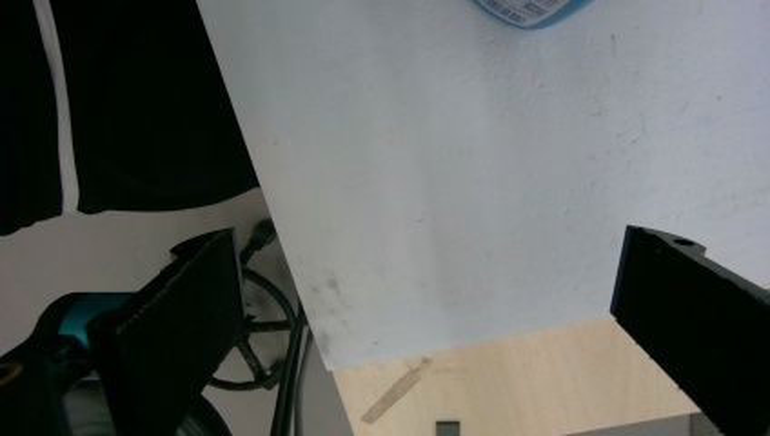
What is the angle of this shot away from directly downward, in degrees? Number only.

16

